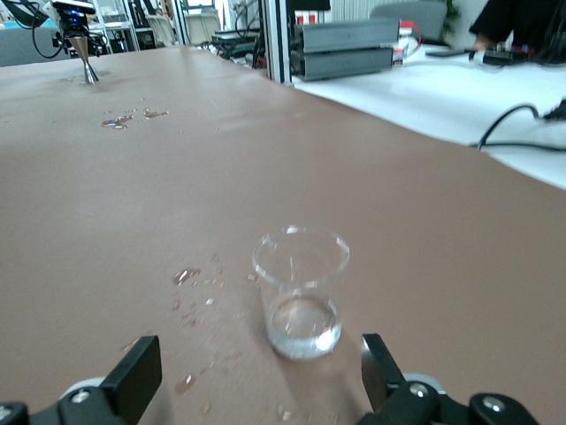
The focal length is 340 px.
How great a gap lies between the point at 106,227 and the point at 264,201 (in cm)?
15.4

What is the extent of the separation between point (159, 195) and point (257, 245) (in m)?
0.151

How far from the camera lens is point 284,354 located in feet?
0.646

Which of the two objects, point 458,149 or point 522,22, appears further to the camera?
point 522,22

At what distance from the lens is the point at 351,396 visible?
0.175 m

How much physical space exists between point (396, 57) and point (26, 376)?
100.9 centimetres

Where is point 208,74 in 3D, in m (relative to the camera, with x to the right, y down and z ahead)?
(-0.216, -0.392, 0.961)

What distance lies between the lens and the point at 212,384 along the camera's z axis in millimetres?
185

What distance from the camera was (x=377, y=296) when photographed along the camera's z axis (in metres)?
0.231

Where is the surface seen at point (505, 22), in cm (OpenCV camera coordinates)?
(64.4, -55.9, 99.1)

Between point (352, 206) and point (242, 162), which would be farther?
point (242, 162)

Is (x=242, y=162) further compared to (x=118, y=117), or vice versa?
(x=118, y=117)

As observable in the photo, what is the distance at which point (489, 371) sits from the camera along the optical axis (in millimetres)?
181

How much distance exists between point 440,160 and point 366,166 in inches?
3.47

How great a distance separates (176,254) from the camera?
0.283 metres

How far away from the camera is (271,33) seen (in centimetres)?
70.7

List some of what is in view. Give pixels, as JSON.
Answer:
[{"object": "glass", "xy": [301, 293]}]

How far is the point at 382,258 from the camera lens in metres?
0.262
